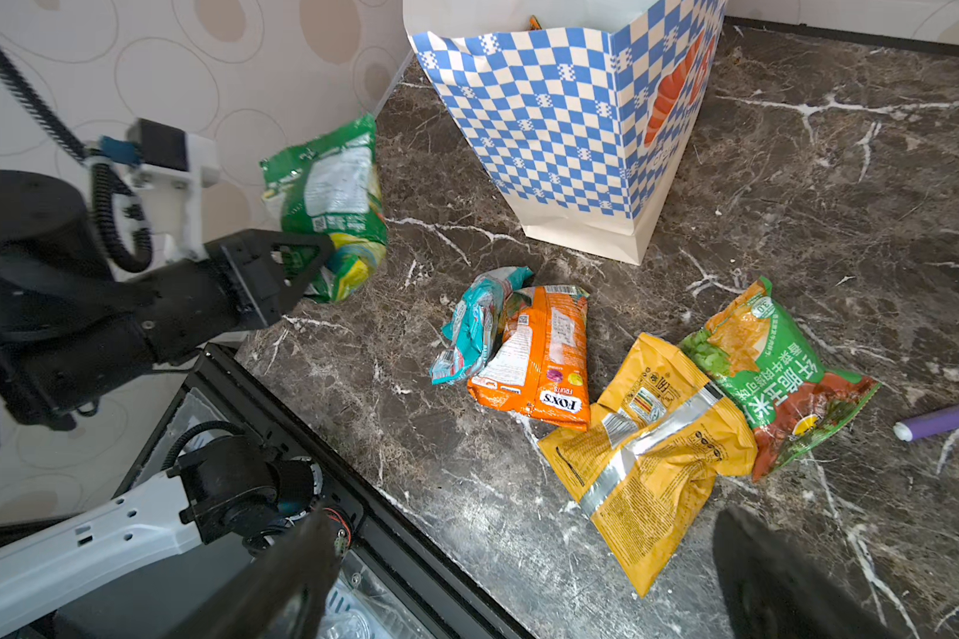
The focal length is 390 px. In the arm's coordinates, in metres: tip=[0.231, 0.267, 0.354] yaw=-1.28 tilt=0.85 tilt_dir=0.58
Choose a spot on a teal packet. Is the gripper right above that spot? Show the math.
Teal packet: pixel (474, 328)
Spot straight below the gripper: (627, 479)
Gap right in the picture ≈ -0.136 m
Gap up in the picture ≈ 0.131 m
Picture right, in the arm's axes = (cos(yaw), sin(yaw)) = (cos(-1.28), sin(-1.28)) = (0.287, -0.958)
Picture up, in the arm's axes = (-sin(yaw), cos(yaw)) = (0.958, 0.287)
Move = gap right × picture right + gap up × picture up = -0.136 × (0.287, -0.958) + 0.131 × (0.958, 0.287) = (0.086, 0.168) m
Goal = tip + move = (0.231, 0.267) + (0.086, 0.168) = (0.317, 0.435) m
Distance to move = √(0.086² + 0.168²) = 0.189 m
Lined up (within 0.02 m)? 0.189 ≥ 0.02, so no
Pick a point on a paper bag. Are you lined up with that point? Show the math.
Paper bag: pixel (571, 106)
Spot straight below the gripper: (627, 479)
Gap right in the picture ≈ -0.005 m
Gap up in the picture ≈ 0.230 m
Picture right, in the arm's axes = (cos(yaw), sin(yaw)) = (cos(-1.28), sin(-1.28)) = (0.287, -0.958)
Picture up, in the arm's axes = (-sin(yaw), cos(yaw)) = (0.958, 0.287)
Move = gap right × picture right + gap up × picture up = -0.005 × (0.287, -0.958) + 0.230 × (0.958, 0.287) = (0.219, 0.071) m
Goal = tip + move = (0.231, 0.267) + (0.219, 0.071) = (0.450, 0.338) m
Distance to move = √(0.219² + 0.071²) = 0.230 m
Lined up (within 0.02 m)? 0.230 ≥ 0.02, so no
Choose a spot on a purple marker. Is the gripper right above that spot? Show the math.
Purple marker: pixel (904, 428)
Spot straight below the gripper: (627, 479)
Gap right in the picture ≈ 0.230 m
Gap up in the picture ≈ 0.040 m
Picture right, in the arm's axes = (cos(yaw), sin(yaw)) = (cos(-1.28), sin(-1.28)) = (0.287, -0.958)
Picture up, in the arm's axes = (-sin(yaw), cos(yaw)) = (0.958, 0.287)
Move = gap right × picture right + gap up × picture up = 0.230 × (0.287, -0.958) + 0.040 × (0.958, 0.287) = (0.104, -0.209) m
Goal = tip + move = (0.231, 0.267) + (0.104, -0.209) = (0.335, 0.058) m
Distance to move = √(0.104² + (-0.209)²) = 0.233 m
Lined up (within 0.02 m)? 0.233 ≥ 0.02, so no
